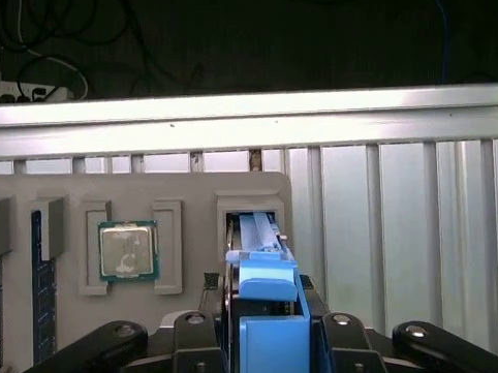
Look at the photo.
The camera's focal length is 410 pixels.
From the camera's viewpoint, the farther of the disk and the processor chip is the processor chip.
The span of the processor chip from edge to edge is 1.4 inches.
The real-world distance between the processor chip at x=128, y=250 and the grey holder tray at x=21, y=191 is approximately 3.2 inches.
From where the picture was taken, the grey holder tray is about 10.5 inches away.
